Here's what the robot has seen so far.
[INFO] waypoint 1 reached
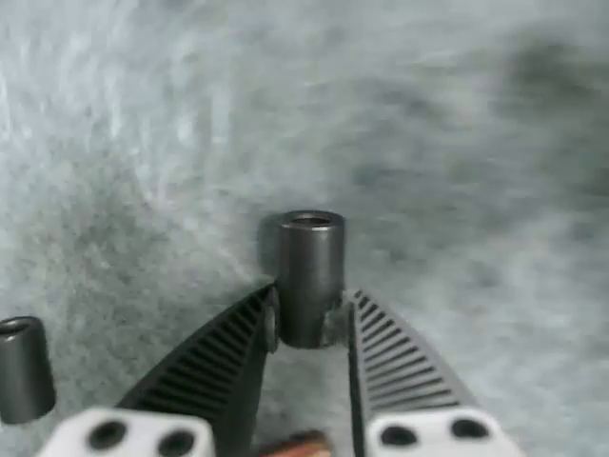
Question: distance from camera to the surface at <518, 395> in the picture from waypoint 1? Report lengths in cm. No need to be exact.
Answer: 12

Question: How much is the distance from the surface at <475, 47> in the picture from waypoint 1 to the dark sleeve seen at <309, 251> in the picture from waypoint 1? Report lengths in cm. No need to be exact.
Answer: 6

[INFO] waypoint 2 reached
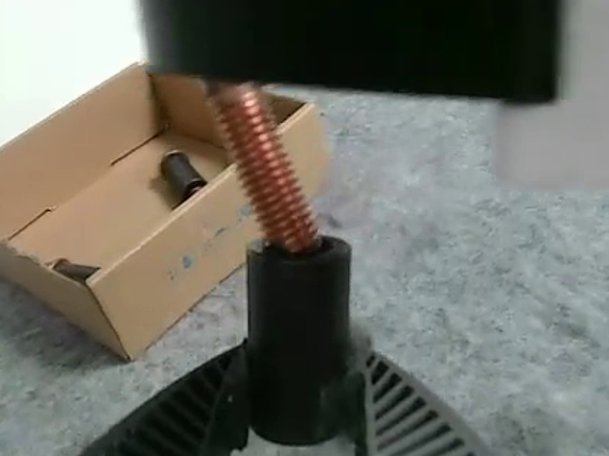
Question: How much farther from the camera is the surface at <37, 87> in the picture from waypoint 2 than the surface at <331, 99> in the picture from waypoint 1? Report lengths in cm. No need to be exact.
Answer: 37

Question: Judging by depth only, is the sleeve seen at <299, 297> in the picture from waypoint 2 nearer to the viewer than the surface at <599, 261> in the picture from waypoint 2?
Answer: Yes.

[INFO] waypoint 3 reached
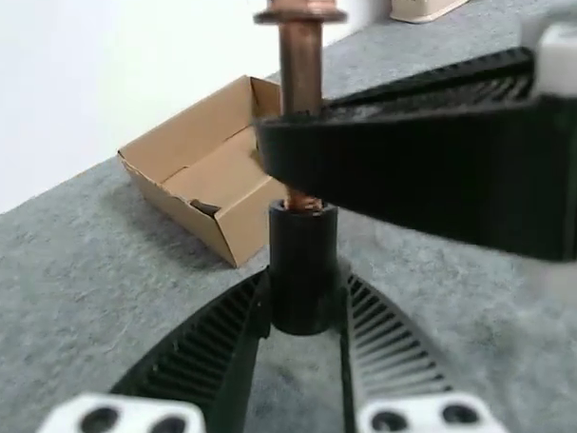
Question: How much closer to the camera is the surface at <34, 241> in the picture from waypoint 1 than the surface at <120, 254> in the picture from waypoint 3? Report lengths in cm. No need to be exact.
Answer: 20

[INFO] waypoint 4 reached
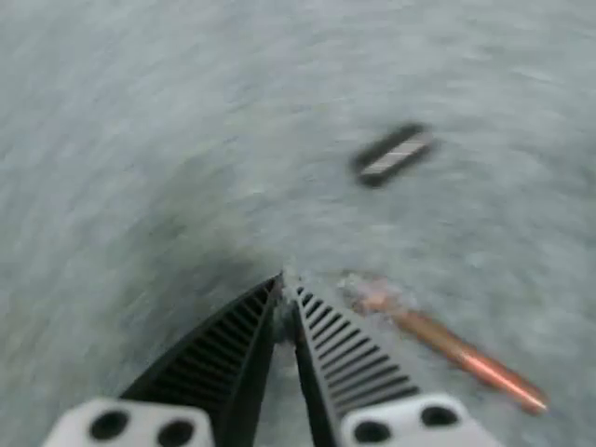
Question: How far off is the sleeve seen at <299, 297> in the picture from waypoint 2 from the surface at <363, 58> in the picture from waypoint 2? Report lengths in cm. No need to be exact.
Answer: 5

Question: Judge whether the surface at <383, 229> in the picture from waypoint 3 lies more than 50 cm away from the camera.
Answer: No.

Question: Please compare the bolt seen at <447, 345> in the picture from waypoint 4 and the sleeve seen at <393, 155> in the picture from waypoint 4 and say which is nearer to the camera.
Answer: bolt

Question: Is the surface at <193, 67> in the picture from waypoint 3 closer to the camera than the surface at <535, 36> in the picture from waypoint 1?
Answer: No.

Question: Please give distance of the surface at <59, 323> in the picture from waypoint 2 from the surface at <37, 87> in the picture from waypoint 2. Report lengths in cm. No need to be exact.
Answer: 23

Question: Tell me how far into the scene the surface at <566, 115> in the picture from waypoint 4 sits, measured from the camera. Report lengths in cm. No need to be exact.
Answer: 18

